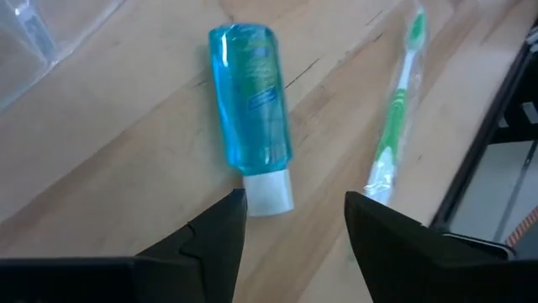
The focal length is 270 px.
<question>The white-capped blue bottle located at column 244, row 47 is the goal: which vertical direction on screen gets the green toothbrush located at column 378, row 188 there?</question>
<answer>up</answer>
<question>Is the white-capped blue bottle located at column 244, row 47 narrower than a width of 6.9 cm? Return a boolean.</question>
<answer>true</answer>
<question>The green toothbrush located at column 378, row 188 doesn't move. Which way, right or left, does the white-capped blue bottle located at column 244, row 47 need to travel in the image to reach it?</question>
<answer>right</answer>
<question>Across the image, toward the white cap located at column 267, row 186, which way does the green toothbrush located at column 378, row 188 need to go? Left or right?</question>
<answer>left</answer>
